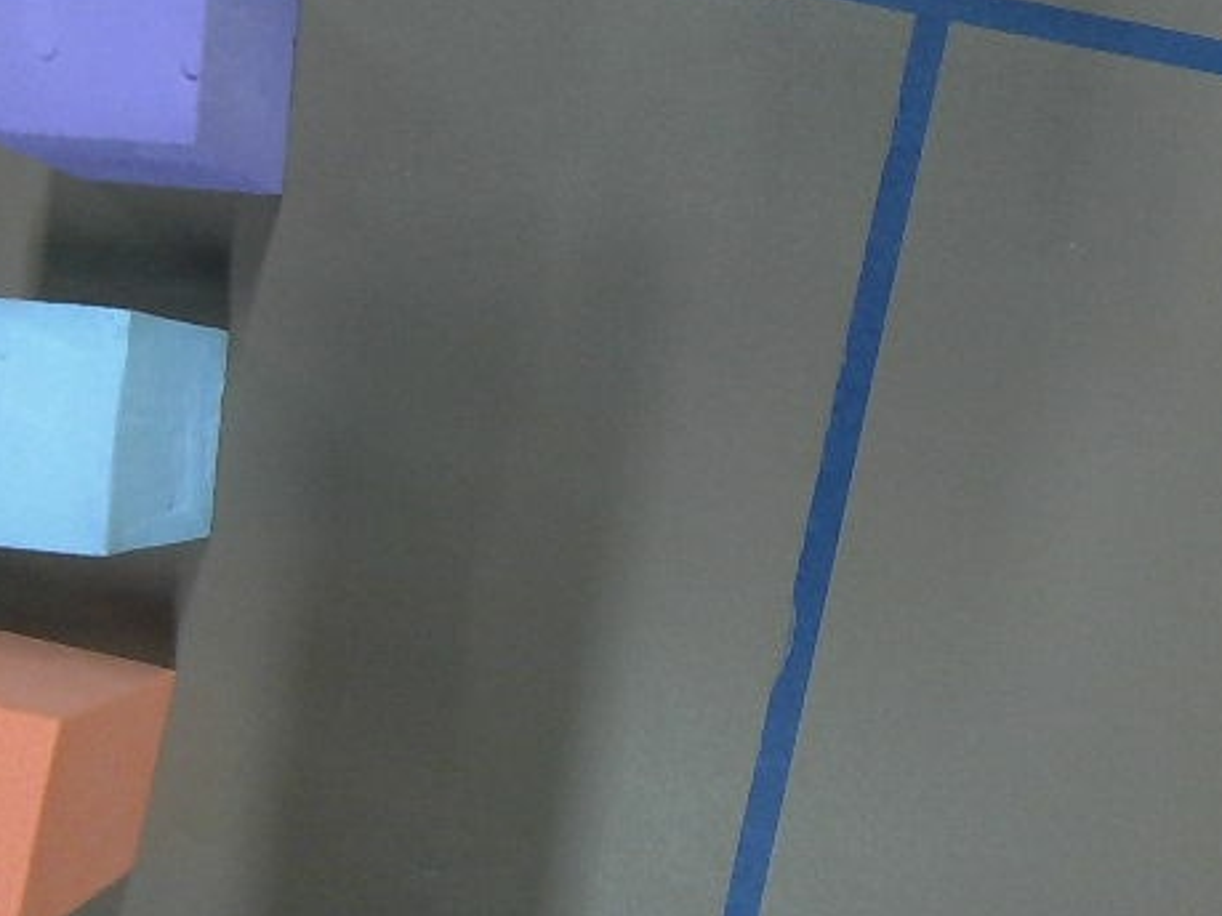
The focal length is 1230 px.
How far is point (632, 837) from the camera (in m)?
0.36
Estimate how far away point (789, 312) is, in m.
0.36
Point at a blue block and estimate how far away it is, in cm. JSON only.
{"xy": [51, 422], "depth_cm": 30.4}
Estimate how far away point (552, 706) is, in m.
0.37
